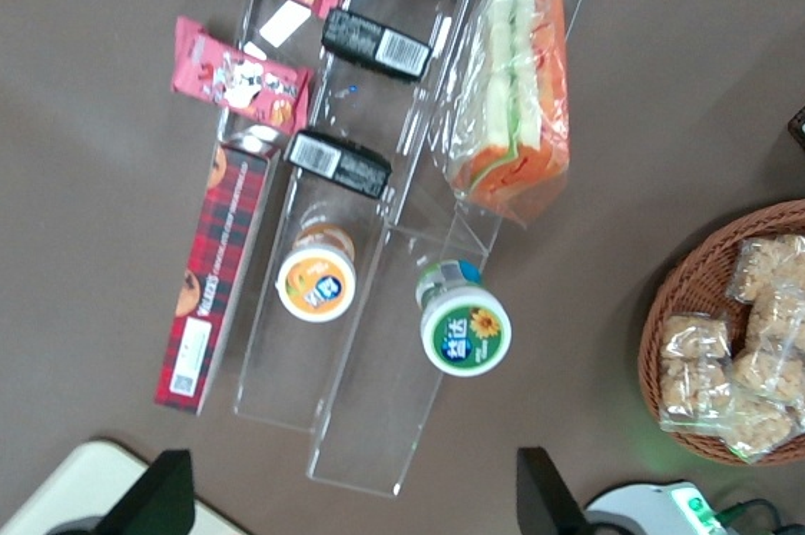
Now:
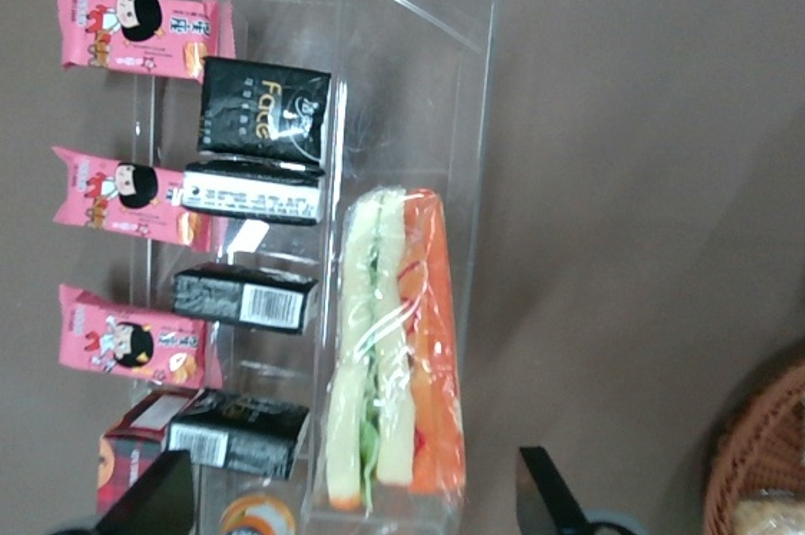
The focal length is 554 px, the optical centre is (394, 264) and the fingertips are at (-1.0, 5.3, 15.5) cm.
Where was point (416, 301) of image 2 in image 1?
[544, 50]
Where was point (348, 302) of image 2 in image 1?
[493, 39]
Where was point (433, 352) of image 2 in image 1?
[556, 87]
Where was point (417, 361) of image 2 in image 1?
[545, 86]
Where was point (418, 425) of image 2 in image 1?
[545, 122]
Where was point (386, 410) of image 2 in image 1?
[525, 106]
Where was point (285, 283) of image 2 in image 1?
[414, 39]
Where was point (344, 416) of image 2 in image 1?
[499, 94]
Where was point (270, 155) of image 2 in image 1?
out of view
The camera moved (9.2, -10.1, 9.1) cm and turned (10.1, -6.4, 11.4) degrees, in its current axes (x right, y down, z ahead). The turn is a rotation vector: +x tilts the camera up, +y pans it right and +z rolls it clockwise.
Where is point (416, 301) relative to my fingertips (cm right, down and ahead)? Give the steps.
Match in image 1: (544, 50)
Lens distortion: small
With the camera's turn undone = (544, 50) rotated by (-10.1, 6.4, -11.4) degrees = (567, 120)
Parallax in y = 120 - 301 = -181 px
Pixels from centre = 120 - 264 = -144 px
Depth = (focal length · move down - pixels from centre · move ahead) / parallax = (554 · (-10.1) - (-144) · 9.1) / (-181) = (-5595.4 - (-1310.4)) / (-181) = -4285 / (-181) = 23.7 cm
Right of the camera = (x - centre x) · depth / focal length = (416 - 394) · 23.7 / 554 = 0.9 cm
Down from the camera = (y - centre y) · depth / focal length = (301 - 264) · 23.7 / 554 = 1.6 cm
Offset = (right, down, depth) - fingertips = (0.9, 1.6, 23.7) - (-1.0, 5.3, 15.5) = (1.9, -3.7, 8.2) cm
Is that point where the fingertips would close? no
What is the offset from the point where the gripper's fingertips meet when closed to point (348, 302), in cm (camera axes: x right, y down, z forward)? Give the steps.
Match in image 1: (493, 39)
Lens distortion: small
With the camera's turn undone = (493, 39) rotated by (-10.1, 6.4, -11.4) degrees = (515, 122)
Parallax in y = 122 - 302 = -180 px
Pixels from centre = 122 - 264 = -142 px
Depth = (focal length · move down - pixels from centre · move ahead) / parallax = (554 · (-10.1) - (-142) · 9.1) / (-180) = (-5595.4 - (-1292.2)) / (-180) = -4303.2 / (-180) = 23.9 cm
Right of the camera = (x - centre x) · depth / focal length = (348 - 394) · 23.9 / 554 = -2.0 cm
Down from the camera = (y - centre y) · depth / focal length = (302 - 264) · 23.9 / 554 = 1.6 cm
Offset = (right, down, depth) - fingertips = (-2.0, 1.6, 23.9) - (-1.0, 5.3, 15.5) = (-1.0, -3.7, 8.4) cm
Is that point where the fingertips would close? no
